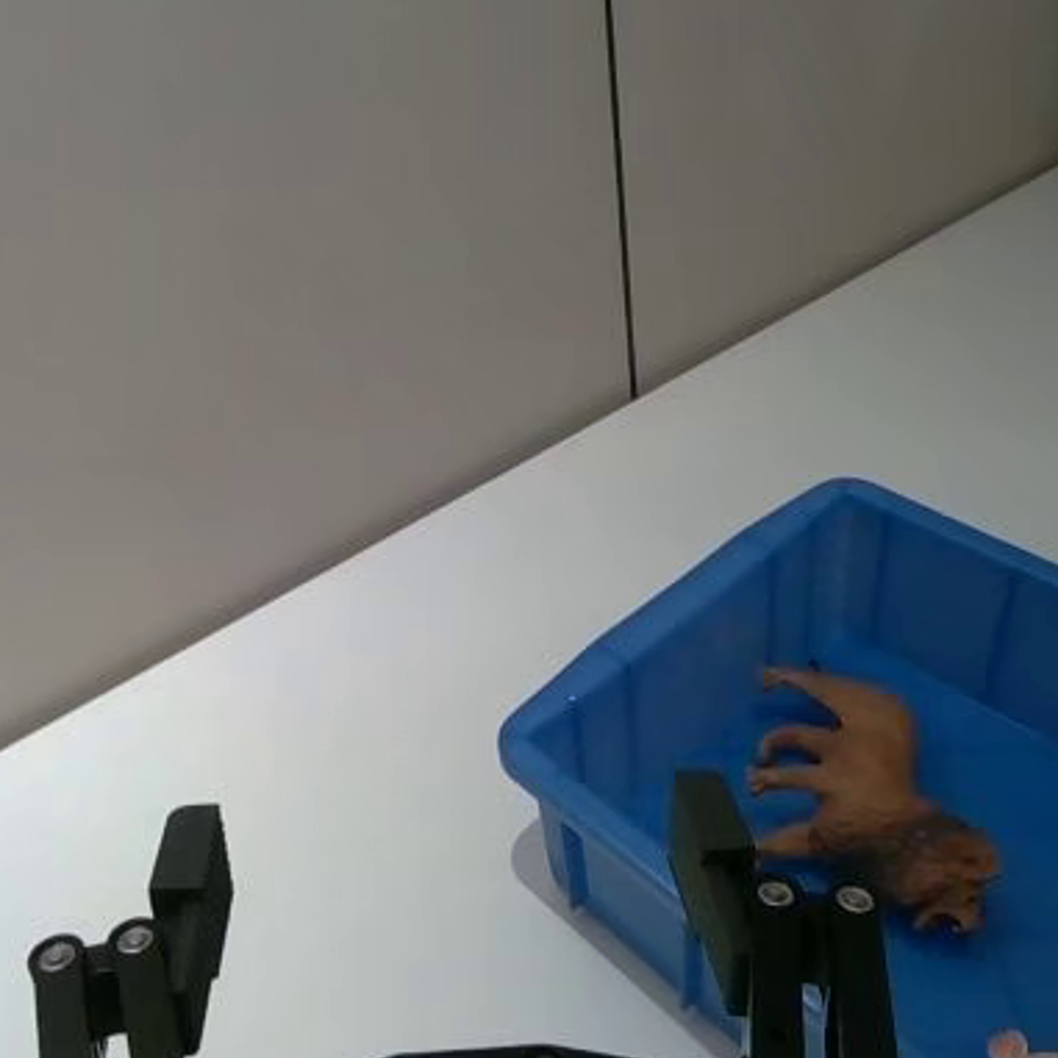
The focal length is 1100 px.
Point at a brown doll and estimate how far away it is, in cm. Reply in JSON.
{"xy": [917, 853], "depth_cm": 30.9}
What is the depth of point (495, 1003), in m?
0.328
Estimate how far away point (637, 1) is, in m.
0.497
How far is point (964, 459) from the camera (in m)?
0.508
